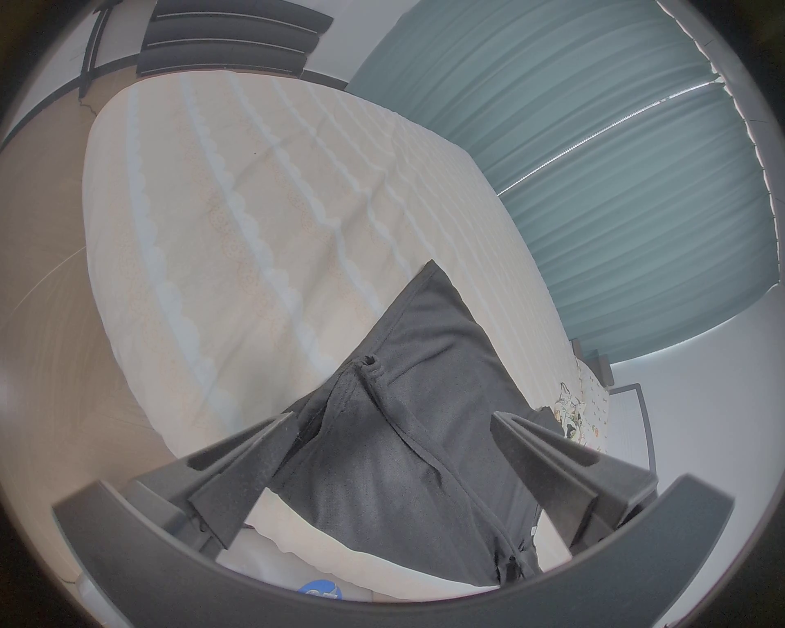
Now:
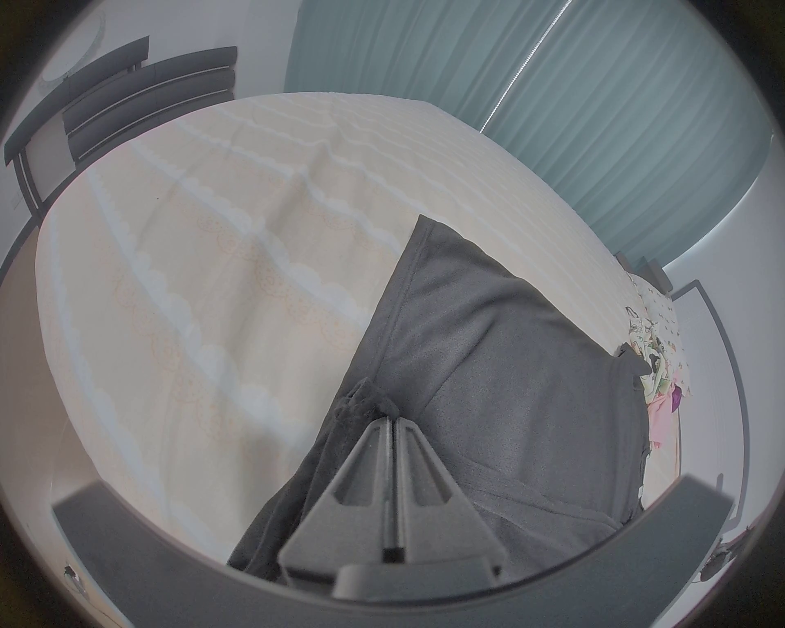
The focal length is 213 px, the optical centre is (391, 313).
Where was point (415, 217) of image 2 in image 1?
[427, 259]
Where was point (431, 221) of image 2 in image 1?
[436, 266]
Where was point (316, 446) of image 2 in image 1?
[337, 374]
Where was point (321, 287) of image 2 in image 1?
[361, 282]
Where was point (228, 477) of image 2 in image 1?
[273, 378]
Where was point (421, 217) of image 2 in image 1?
[431, 261]
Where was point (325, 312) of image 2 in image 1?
[359, 298]
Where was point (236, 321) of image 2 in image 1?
[307, 281]
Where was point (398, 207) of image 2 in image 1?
[417, 246]
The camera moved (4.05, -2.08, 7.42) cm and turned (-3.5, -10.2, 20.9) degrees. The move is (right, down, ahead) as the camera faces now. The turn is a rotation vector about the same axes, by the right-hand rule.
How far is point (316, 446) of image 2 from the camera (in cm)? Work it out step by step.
In image 1: (337, 374)
Lens distortion: too large to triangulate
Depth: about 8.9 cm
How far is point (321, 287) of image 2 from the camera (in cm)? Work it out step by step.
In image 1: (361, 282)
Lens distortion: small
Without the rotation = (361, 282) rotated by (3.5, 10.2, -20.9) degrees = (387, 275)
Parallax in x = 387 - 321 = 66 px
Pixels from centre = 387 - 391 = -4 px
Depth = (focal length * move right - pixels from centre * move ahead) / parallax = (213 * 4.05 - (-4) * 7.42) / 66 = (862.65 - (-29.68)) / 66 = 892.33 / 66 = 13.5 cm
